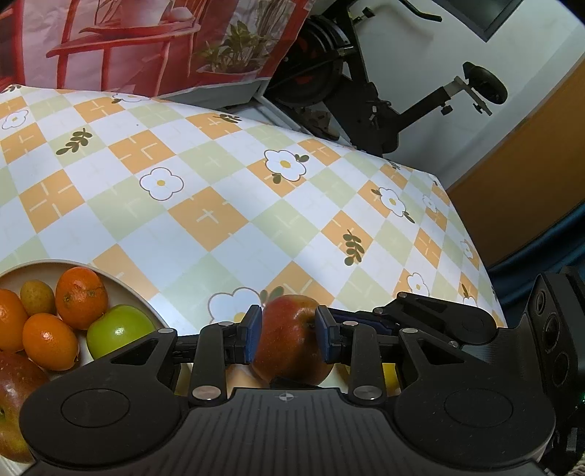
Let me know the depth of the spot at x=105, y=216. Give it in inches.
7.7
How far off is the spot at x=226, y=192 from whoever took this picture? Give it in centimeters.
26.8
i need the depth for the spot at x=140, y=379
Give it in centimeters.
6.2
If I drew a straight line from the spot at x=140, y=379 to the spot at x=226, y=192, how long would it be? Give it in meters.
0.226
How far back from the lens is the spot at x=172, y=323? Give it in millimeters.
183
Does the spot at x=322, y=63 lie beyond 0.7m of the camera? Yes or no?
yes
